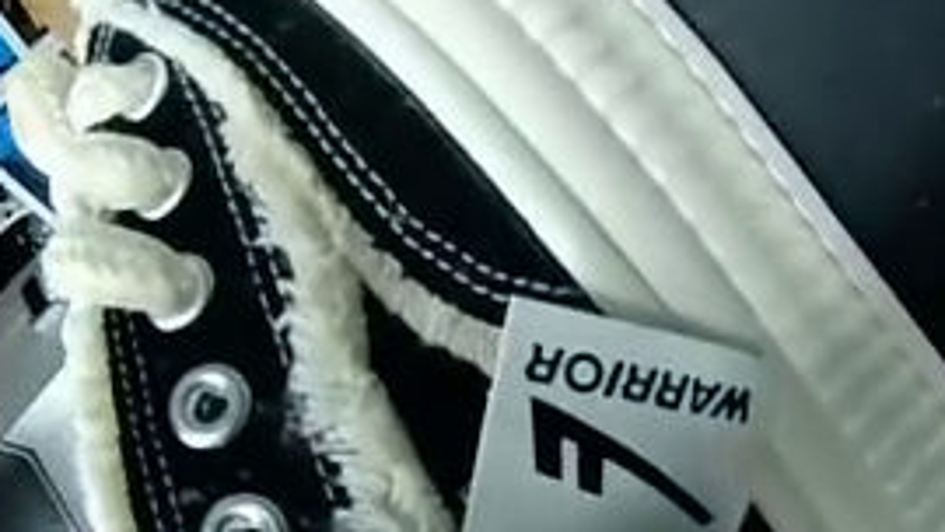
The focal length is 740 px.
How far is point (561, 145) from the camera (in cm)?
8.6
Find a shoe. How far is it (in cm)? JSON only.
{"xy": [379, 99], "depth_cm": 8.9}
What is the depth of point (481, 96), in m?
0.086
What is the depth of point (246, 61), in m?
0.091
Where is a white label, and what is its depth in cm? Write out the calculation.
Position in the image: (610, 463)
Opposite edges: (482, 448), (746, 501)
Apparent size = √((746 - 482)² + (501 - 448)²) = 269 px
Actual size ≈ 3.4 cm
Distance from the camera = focal length × actual size / apparent size = 740 × 3.4 / 269 = 9.4 cm
